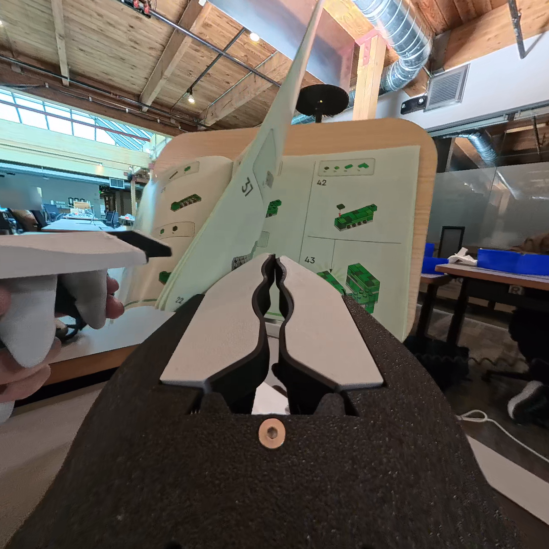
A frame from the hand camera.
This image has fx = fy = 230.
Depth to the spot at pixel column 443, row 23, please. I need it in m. 2.685 m
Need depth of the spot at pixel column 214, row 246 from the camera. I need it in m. 0.093 m
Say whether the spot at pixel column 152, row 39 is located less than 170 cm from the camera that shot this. No
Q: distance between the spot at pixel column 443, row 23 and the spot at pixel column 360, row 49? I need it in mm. 1271 mm
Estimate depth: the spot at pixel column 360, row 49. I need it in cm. 237.6 cm
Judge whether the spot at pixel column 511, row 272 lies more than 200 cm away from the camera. No
